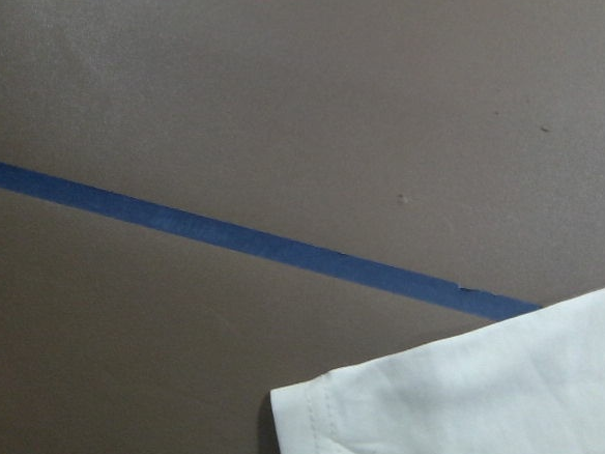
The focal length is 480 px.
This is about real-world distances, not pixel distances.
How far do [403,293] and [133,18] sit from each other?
168mm

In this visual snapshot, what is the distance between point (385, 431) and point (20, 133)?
18.1 cm

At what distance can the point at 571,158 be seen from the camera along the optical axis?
197 mm

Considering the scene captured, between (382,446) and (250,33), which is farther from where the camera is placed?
(250,33)

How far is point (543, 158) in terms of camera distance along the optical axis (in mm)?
197

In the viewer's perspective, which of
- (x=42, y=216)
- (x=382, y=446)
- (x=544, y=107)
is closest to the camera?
(x=382, y=446)

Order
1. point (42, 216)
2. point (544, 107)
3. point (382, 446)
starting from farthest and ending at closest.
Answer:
1. point (544, 107)
2. point (42, 216)
3. point (382, 446)

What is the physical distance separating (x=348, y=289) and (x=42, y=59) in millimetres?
163

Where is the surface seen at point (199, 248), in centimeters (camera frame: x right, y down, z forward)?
(-3.9, 0.8, 18.1)

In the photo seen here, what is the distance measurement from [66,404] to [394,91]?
17.3 centimetres

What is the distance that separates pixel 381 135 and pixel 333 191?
0.107 ft

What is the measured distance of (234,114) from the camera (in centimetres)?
20.0

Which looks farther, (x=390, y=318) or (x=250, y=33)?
(x=250, y=33)

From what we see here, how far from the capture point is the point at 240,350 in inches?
6.67

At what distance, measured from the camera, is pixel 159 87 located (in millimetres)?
204

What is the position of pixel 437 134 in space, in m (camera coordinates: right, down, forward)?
(0.056, -0.039, 0.200)

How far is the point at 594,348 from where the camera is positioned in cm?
17.2

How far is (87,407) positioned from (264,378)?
0.060 m

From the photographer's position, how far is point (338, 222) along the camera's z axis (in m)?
0.186

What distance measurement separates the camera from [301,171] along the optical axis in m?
0.193

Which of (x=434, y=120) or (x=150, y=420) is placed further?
(x=434, y=120)

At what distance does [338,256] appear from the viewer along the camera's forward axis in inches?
7.15

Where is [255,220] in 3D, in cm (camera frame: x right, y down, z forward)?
(-1.8, -0.3, 18.5)
